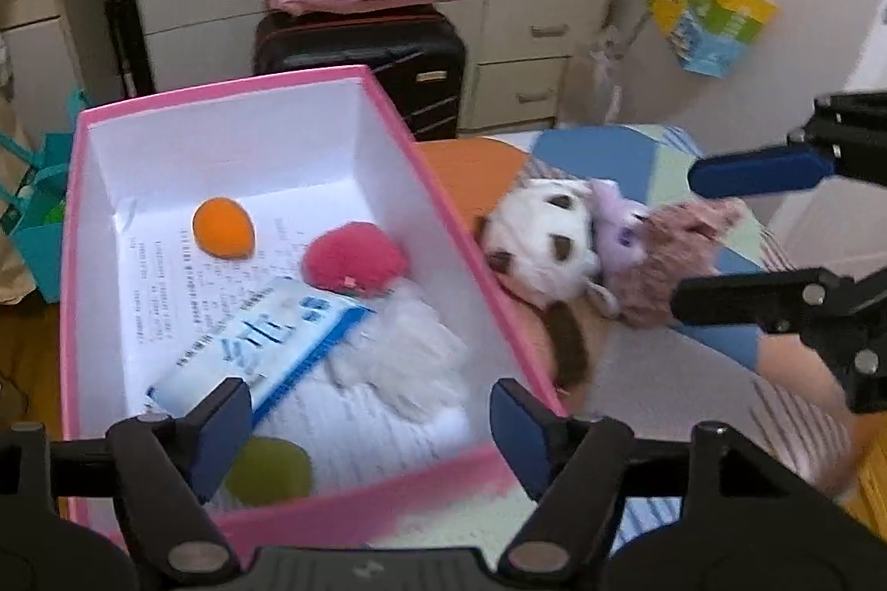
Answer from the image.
The pink box @ (69,319) stays put while the fluffy pink ball @ (355,261) is moved to it. Is that move closer to the camera or farther from the camera?
closer
Going from the green ball @ (269,471) to the fluffy pink ball @ (355,261), what are the camera-frame left/right, up/down and forward/back distances? (Unit: cm) Use signs: + is right and down and forward.
4.4, -11.1, 8.1
In terms of width, is the orange ball @ (223,230) larger than 10 cm? (Y/N)
N
Moving the blue-and-white tissue pack @ (266,342) horizontally to reach the purple plush @ (619,226): right or left?
right
What vertical direction in the picture is the blue-and-white tissue pack @ (266,342) from the green ball @ (269,471), up or down?
up
Direction check: does moving the orange ball @ (223,230) to the pink box @ (69,319) mean going left or right in the image?
left
From the pink box @ (69,319), which vertical direction in the image leads to the green ball @ (269,471)? Say up or down.
down
Which side of the image would the fluffy pink ball @ (355,261) move toward on its way to the panda plush @ (545,241), the left or the right?
right
